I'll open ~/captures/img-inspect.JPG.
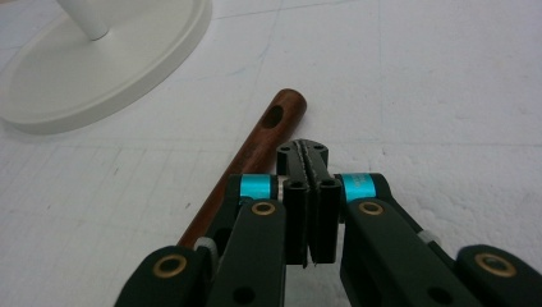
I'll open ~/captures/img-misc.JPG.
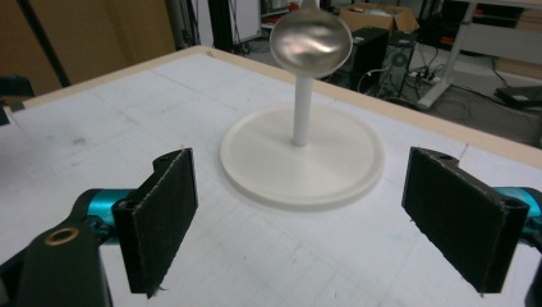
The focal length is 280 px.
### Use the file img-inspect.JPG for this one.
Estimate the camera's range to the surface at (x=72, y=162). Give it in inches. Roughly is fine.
around 7 inches

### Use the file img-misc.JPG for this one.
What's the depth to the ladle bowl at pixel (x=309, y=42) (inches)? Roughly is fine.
around 9 inches

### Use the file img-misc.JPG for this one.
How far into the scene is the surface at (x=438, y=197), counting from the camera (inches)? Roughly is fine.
around 3 inches

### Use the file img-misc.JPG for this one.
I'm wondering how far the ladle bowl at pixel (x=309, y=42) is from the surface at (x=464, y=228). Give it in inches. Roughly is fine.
around 8 inches

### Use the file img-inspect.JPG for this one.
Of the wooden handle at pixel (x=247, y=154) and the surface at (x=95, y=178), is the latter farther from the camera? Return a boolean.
true

